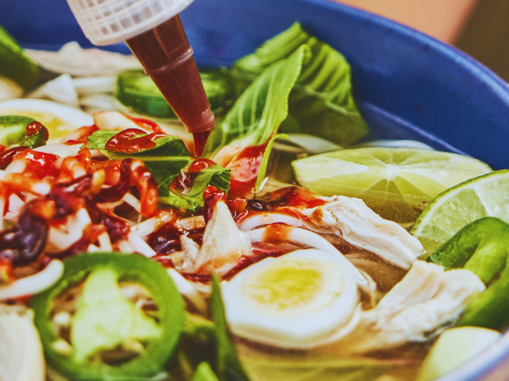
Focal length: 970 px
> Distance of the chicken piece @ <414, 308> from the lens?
about 8.6 inches
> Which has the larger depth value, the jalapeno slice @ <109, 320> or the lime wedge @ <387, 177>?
the lime wedge
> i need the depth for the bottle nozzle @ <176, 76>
about 10.0 inches
